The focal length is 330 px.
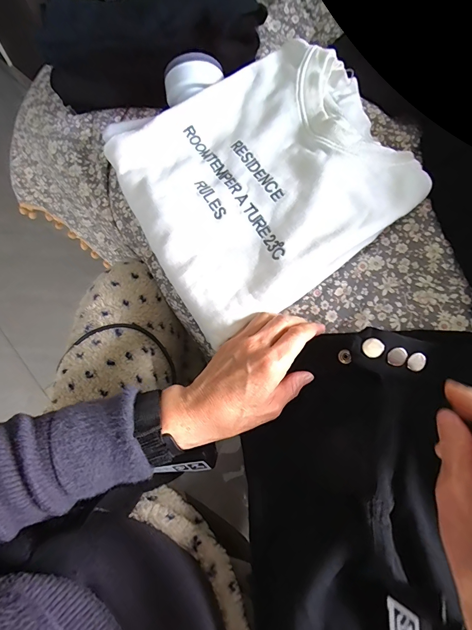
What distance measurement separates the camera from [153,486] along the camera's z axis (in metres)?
0.39

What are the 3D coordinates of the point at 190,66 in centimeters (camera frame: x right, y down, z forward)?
(-5.4, -29.7, 39.8)

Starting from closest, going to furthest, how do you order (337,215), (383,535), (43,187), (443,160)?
(383,535), (337,215), (443,160), (43,187)

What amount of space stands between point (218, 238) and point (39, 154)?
15.96 inches

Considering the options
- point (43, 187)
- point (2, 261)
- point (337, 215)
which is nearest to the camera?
point (337, 215)

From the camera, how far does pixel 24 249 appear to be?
3.461 feet

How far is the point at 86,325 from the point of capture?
410 millimetres

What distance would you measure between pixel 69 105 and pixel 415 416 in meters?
0.60

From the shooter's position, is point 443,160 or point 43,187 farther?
point 43,187

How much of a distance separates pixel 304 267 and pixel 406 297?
0.345 ft

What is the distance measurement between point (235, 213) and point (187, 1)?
330 millimetres

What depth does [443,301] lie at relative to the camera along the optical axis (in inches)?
12.85

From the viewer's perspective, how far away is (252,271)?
0.34 m

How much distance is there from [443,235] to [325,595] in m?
0.36

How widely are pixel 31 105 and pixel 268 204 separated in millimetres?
470

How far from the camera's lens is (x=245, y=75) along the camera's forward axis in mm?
410

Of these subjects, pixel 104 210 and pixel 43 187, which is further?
pixel 43 187

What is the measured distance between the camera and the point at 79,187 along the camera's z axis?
1.595ft

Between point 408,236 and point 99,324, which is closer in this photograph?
point 408,236

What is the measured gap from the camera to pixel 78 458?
247mm

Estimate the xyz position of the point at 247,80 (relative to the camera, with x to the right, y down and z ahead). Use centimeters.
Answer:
(1.4, -29.0, 41.1)

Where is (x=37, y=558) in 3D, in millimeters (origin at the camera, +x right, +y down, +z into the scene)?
(-168, 206, 282)

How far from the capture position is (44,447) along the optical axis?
249mm
